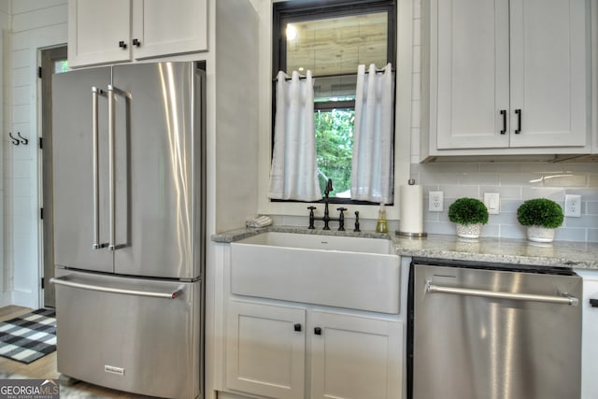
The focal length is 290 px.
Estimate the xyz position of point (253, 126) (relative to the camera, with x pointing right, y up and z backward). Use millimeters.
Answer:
(-318, 512, -2061)

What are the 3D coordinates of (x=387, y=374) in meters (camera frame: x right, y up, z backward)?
(0.40, -0.79, -1.32)

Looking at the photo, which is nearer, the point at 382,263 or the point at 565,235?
the point at 382,263

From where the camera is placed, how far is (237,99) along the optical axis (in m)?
1.83

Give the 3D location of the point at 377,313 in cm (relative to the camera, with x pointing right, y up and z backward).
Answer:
(35, -52, -133)

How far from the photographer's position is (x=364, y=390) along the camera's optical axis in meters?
1.35

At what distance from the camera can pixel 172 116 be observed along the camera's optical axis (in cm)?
149

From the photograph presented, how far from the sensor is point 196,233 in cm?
152

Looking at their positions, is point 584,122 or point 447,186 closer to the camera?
point 584,122

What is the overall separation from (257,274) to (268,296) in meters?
0.12

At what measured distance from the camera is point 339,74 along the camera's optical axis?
6.79 ft

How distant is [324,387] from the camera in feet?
4.58

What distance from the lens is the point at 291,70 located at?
85.4 inches

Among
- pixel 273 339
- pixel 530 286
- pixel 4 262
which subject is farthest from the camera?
pixel 4 262

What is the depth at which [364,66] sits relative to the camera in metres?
1.94

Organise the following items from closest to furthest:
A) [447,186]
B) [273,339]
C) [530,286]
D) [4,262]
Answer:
1. [530,286]
2. [273,339]
3. [447,186]
4. [4,262]

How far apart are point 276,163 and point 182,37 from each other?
92 centimetres

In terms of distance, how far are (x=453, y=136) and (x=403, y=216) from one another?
501mm

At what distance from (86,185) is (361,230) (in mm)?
1645

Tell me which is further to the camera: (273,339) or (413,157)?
(413,157)

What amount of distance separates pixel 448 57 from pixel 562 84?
1.69 ft

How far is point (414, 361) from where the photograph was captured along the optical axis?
1273 mm

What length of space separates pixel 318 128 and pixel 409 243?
3.54 feet
